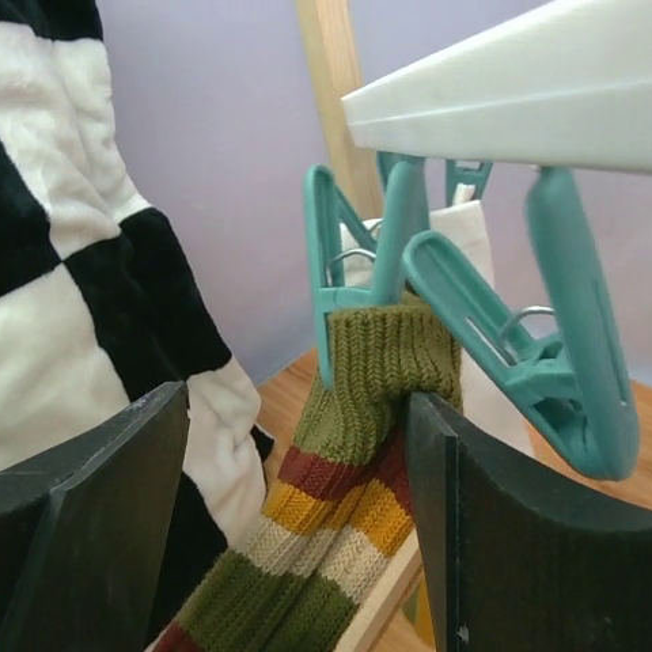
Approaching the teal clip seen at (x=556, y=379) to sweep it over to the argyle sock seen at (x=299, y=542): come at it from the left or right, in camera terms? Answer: Right
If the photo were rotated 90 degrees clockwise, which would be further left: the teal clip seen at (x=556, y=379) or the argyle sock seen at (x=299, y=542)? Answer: The argyle sock
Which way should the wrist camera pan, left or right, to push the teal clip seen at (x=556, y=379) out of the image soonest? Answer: Left
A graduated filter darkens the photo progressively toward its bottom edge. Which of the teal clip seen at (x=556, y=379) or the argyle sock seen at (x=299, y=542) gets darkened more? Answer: The argyle sock
